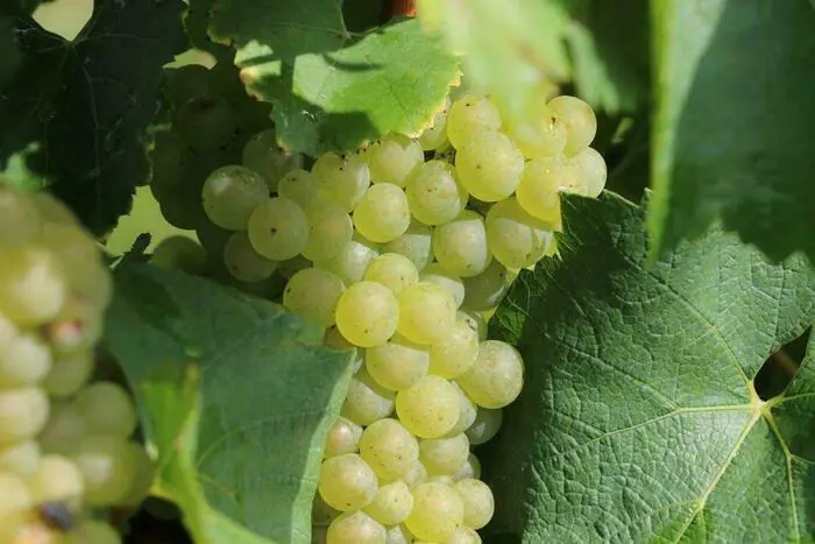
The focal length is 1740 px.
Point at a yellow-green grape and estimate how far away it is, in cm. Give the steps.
Location: (489, 165)
Opposite edges: (479, 132), (500, 199)
Size in pixels = sqrt((500 - 479)^2 + (199 - 132)^2) = 70 px
True size: about 1.4 cm
Distance = focal length * true size / size in pixels = 1740 * 1.4 / 70 = 34.8 cm
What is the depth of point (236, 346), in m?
0.32
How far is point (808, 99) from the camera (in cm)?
30.7
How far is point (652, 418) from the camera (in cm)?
37.3
